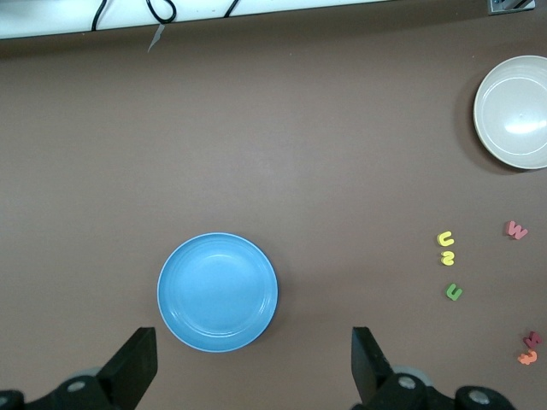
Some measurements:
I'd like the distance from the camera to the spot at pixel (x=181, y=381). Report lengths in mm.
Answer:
563mm.
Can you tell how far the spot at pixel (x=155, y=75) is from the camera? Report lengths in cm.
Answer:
56.9cm.
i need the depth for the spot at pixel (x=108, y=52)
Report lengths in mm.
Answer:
567mm.
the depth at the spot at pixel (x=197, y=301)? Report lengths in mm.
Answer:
561mm.
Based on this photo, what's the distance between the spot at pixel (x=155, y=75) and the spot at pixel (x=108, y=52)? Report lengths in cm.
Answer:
9.2cm.
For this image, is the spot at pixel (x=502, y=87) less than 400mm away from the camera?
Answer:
No.
